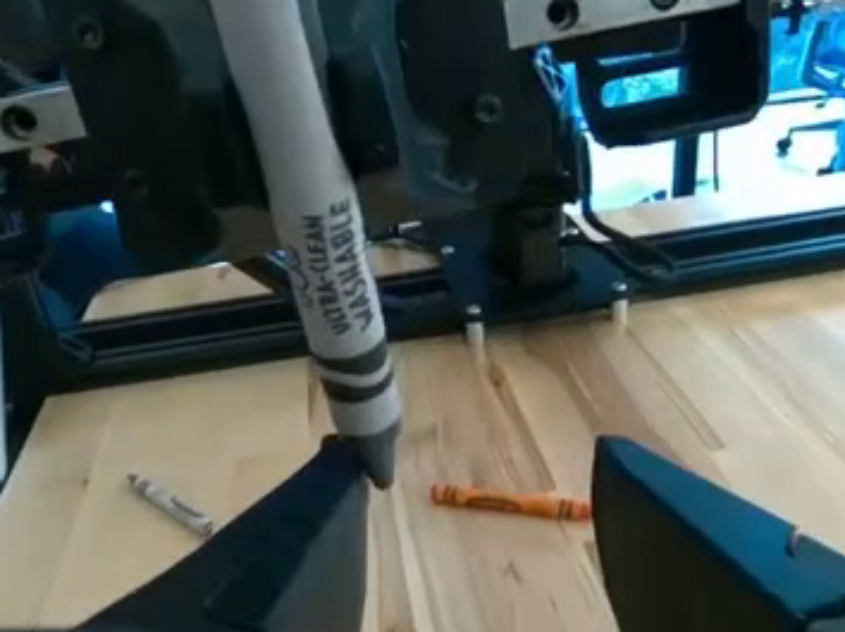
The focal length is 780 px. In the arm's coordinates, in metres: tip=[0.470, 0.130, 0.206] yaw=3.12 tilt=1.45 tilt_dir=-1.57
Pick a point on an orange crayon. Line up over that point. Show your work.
Orange crayon: at (512, 502)
Spot straight below the gripper: below the image
Gap right in the image ≈ 0.013 m
Gap up in the image ≈ 0.229 m
Image right, in the arm's axes = (cos(yaw), sin(yaw)) = (cos(3.12), sin(3.12)) = (-1.000, 0.022)
Image up, in the arm's axes = (-sin(yaw), cos(yaw)) = (-0.022, -1.000)
Move = gap right × image right + gap up × image up = 0.013 × (-1.000, 0.022) + 0.229 × (-0.022, -1.000) = (-0.018, -0.229) m
Target = tip + move = (0.470, 0.130) + (-0.018, -0.229) = (0.452, -0.099) m
Distance to move = √((-0.018)² + (-0.229)²) = 0.230 m
Lined up before the move (within 0.02 m)? 0.230 ≥ 0.02, so no
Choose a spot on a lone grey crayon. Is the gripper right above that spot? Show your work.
Lone grey crayon: at (168, 502)
Spot straight below the gripper: below the image
Gap right in the image ≈ -0.174 m
Gap up in the image ≈ 0.247 m
Image right, in the arm's axes = (cos(yaw), sin(yaw)) = (cos(3.12), sin(3.12)) = (-1.000, 0.022)
Image up, in the arm's axes = (-sin(yaw), cos(yaw)) = (-0.022, -1.000)
Move = gap right × image right + gap up × image up = -0.174 × (-1.000, 0.022) + 0.247 × (-0.022, -1.000) = (0.169, -0.251) m
Target = tip + move = (0.470, 0.130) + (0.169, -0.251) = (0.639, -0.121) m
Distance to move = √(0.169² + (-0.251)²) = 0.303 m
Lined up (within 0.02 m)? 0.303 ≥ 0.02, so no
